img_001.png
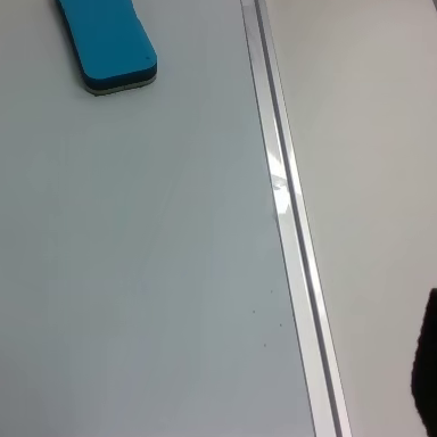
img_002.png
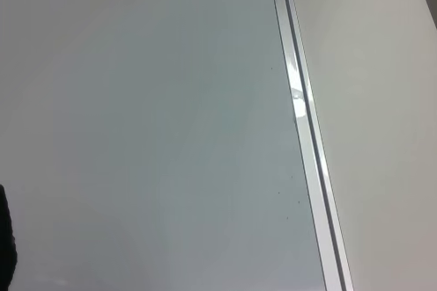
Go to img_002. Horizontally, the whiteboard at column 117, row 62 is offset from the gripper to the left.
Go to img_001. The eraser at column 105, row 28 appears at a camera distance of 0.49 m.
